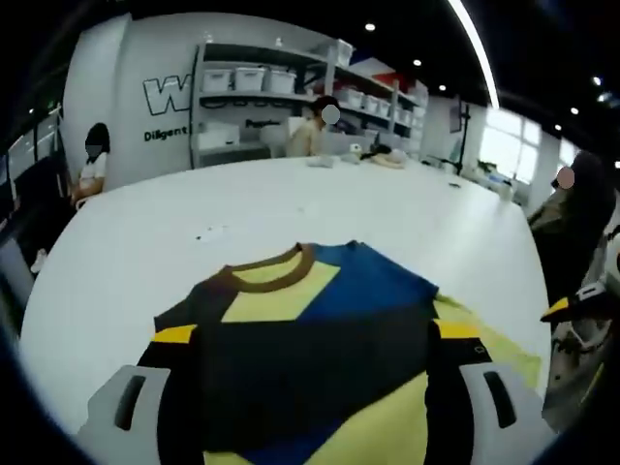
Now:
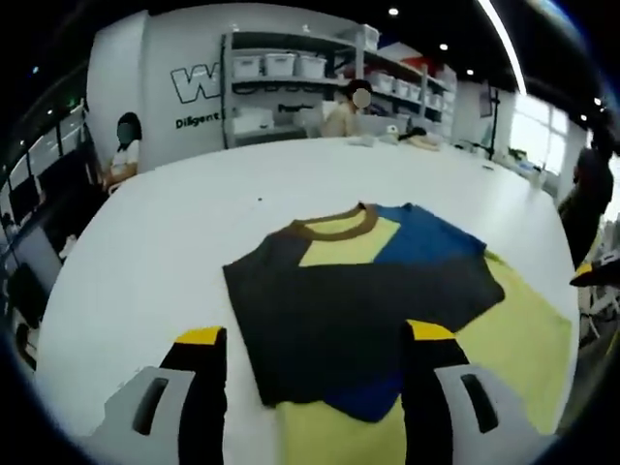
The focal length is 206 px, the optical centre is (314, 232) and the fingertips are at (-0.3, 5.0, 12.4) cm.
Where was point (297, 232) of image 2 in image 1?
[226, 282]
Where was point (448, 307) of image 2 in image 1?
[378, 369]
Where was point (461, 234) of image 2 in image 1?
[410, 277]
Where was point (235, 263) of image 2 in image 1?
[165, 315]
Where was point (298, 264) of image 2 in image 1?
[221, 320]
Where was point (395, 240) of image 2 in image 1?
[330, 289]
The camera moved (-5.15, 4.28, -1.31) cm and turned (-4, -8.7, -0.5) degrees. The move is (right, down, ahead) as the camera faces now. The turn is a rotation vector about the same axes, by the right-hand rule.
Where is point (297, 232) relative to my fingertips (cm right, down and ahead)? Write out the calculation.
Match in image 1: (226, 282)
Lens distortion: too large to triangulate
Depth ≈ 26.5 cm
Right of the camera = (x − centre x) × depth ÷ focal length = (297 − 314) × 26.5 ÷ 206 = -2.2 cm
Down from the camera = (y − centre y) × depth ÷ focal length = (232 − 232) × 26.5 ÷ 206 = 0.0 cm
Offset = (right, down, depth) − fingertips = (-2.2, 0.0, 26.5) − (-0.3, 5.0, 12.4) = (-1.9, -5.0, 14.1) cm
Would the fingertips close on that exact spot? no
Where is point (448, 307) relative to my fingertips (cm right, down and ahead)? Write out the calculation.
Match in image 1: (378, 369)
Lens distortion: too large to triangulate
Depth ≈ 16.4 cm
Right of the camera ≈ 13.3 cm
Down from the camera ≈ 7.5 cm
Offset = (right, down, depth) − fingertips = (13.3, 7.5, 16.4) − (-0.3, 5.0, 12.4) = (13.6, 2.5, 4.0) cm
Would the fingertips close on that exact spot? no
